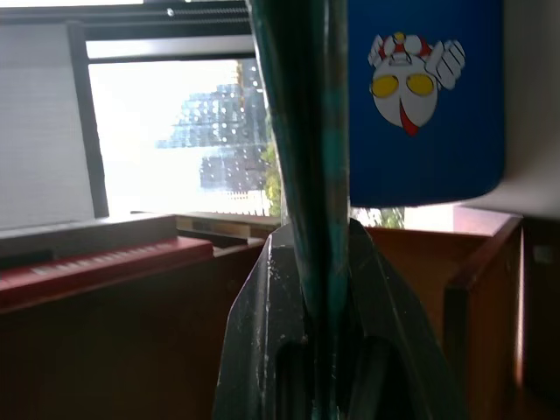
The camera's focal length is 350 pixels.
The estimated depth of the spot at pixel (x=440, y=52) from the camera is 30.9 cm.
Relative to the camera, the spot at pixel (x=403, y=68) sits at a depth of 31.2 cm.
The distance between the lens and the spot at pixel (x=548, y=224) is 30.7 cm.
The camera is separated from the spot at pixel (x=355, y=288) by 6.4 cm.
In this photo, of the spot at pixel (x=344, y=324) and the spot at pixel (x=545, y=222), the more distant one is the spot at pixel (x=545, y=222).
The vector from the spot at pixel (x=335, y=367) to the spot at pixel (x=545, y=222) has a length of 33.4 cm.
